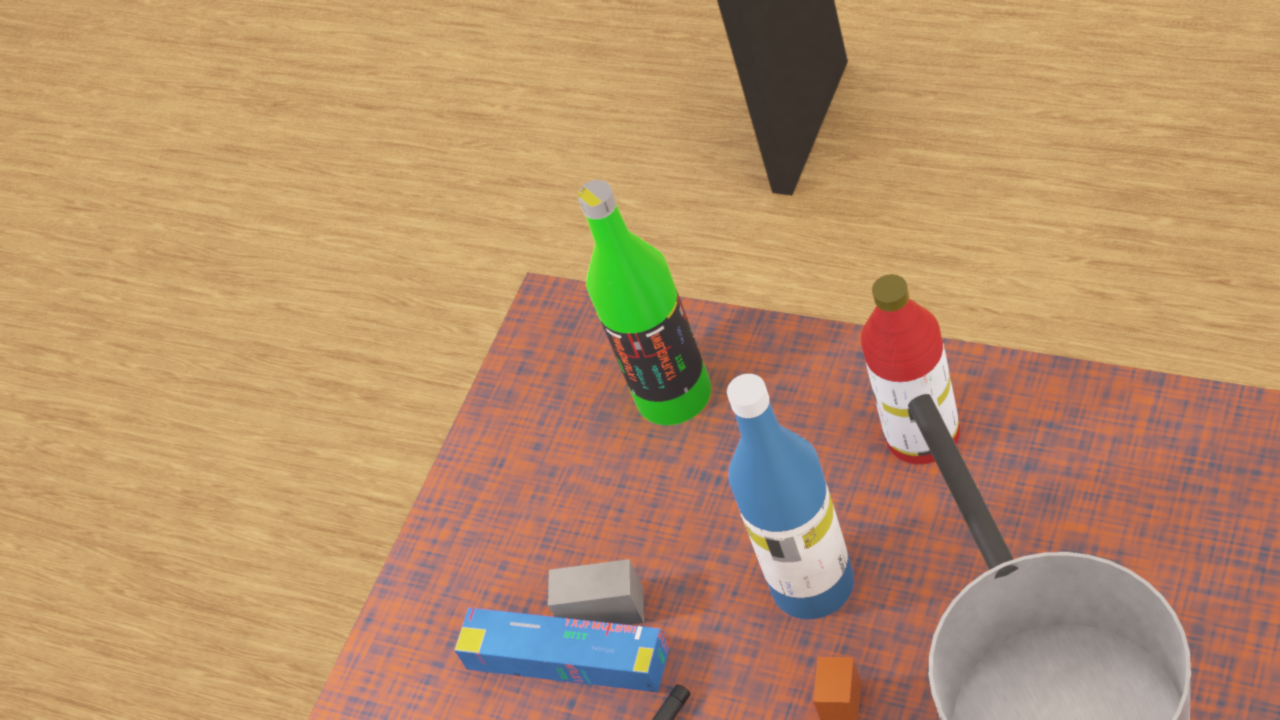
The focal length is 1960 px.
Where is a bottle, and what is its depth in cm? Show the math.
Location: (906, 367)
Opposite edges: (870, 378), (945, 359)
Size in the image = √((945 - 870)² + (378 - 359)²) = 77 px
Real size ≈ 6.7 cm
Distance from the camera = focal length × real size / size in the image = 1960 × 6.7 / 77 = 170.5 cm
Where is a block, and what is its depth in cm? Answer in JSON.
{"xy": [837, 688], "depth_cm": 163.7}
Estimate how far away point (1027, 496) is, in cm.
175.3
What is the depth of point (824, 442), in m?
1.84
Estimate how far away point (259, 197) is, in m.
3.53
